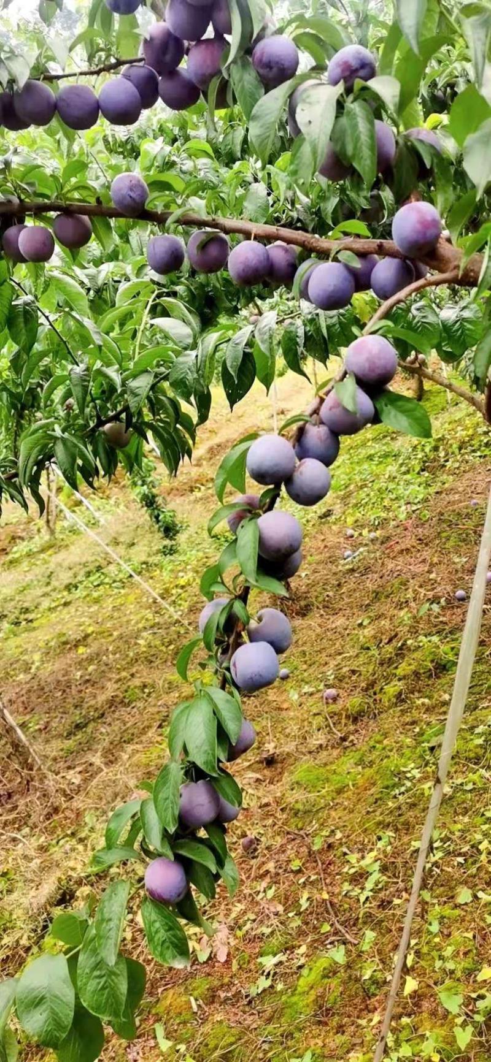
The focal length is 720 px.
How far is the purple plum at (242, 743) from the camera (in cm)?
79.3
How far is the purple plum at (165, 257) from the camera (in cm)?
106.4
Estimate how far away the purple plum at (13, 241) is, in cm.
110.3
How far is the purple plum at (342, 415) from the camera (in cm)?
65.1
